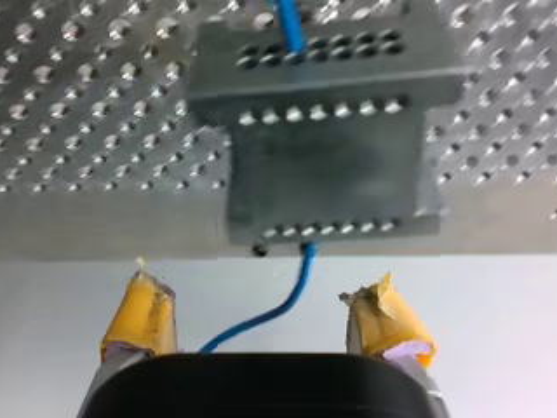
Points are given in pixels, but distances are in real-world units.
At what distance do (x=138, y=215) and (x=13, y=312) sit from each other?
0.62 m

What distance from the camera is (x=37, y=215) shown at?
0.30 meters

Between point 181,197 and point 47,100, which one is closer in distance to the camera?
point 47,100

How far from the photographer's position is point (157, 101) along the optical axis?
0.813 feet

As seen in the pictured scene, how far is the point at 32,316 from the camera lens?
0.80m

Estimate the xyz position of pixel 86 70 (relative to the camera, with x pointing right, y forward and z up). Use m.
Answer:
(-0.087, 0.235, 0.062)

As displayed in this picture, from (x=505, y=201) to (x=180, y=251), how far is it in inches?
7.62

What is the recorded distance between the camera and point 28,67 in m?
0.23

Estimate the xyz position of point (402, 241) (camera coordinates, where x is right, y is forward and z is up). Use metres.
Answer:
(0.076, 0.323, -0.020)

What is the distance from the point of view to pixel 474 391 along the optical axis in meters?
0.76

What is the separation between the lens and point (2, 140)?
10.50 inches

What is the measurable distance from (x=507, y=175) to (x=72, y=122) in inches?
8.85

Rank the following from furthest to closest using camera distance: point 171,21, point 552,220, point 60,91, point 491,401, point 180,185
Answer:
1. point 491,401
2. point 552,220
3. point 180,185
4. point 60,91
5. point 171,21

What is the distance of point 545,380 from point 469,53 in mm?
691

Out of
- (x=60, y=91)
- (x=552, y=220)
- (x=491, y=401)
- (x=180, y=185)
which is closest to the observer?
(x=60, y=91)

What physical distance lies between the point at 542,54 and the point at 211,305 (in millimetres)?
531

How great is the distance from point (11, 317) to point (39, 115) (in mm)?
655

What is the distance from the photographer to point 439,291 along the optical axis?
87.6cm

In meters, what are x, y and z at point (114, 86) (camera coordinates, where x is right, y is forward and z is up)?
(-0.076, 0.242, 0.057)

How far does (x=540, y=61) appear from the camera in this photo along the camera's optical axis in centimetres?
23.5

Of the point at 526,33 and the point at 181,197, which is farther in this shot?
the point at 181,197

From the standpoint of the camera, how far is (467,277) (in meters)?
0.89

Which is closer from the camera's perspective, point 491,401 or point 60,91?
point 60,91
